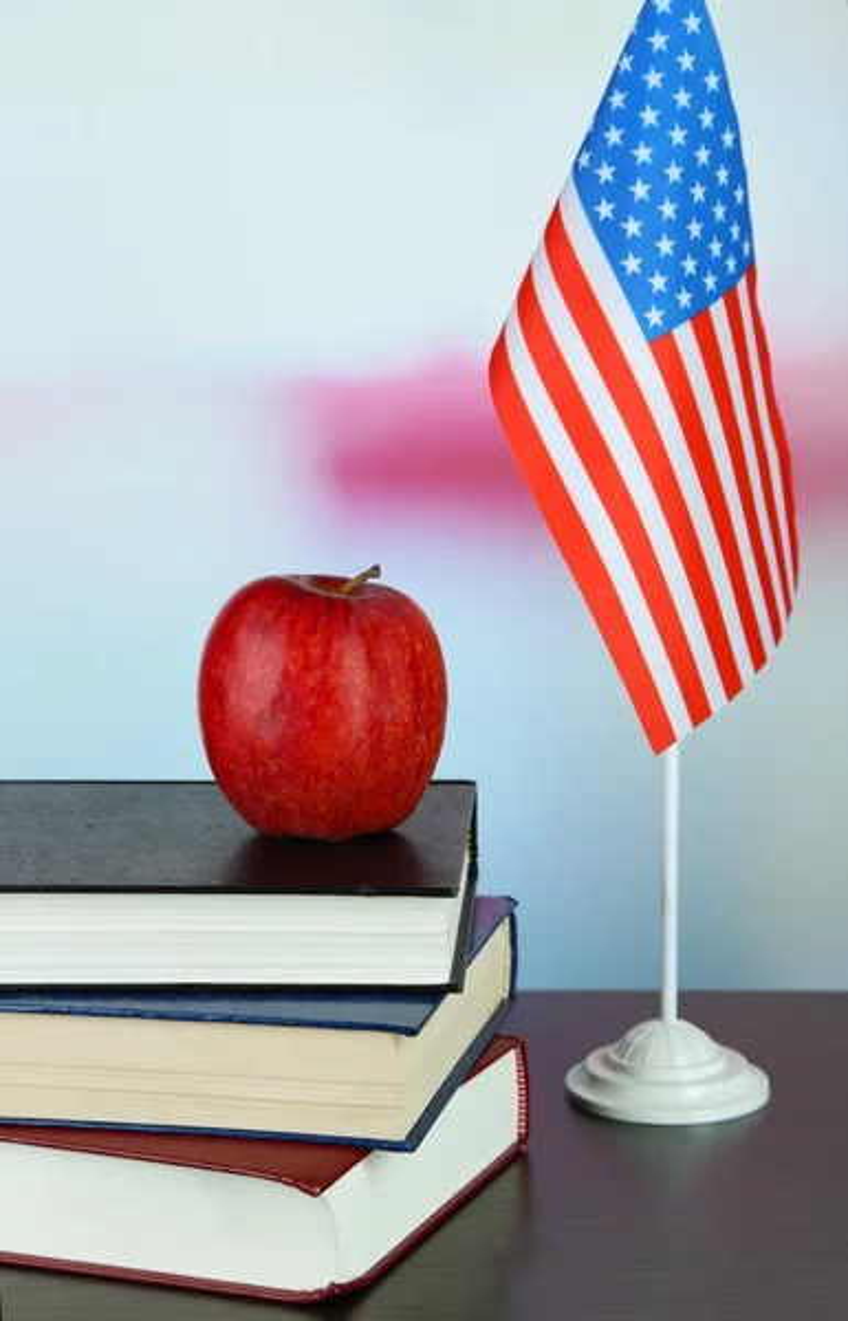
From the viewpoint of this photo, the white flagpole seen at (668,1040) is 35 in away.
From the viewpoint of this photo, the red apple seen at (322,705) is 31 in away.
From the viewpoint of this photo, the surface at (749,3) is 41 in away.
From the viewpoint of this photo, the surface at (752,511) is 35 in away.
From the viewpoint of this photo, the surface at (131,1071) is 29 in away.
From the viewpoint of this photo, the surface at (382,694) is 31 in away.
